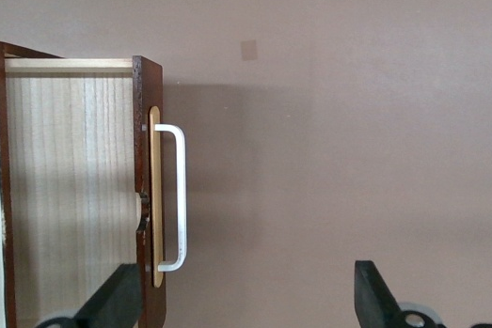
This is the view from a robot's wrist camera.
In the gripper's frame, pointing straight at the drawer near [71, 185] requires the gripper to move down.
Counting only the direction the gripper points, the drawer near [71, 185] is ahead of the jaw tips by 9.8 in.
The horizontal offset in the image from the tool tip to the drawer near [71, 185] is 8.5 in left.
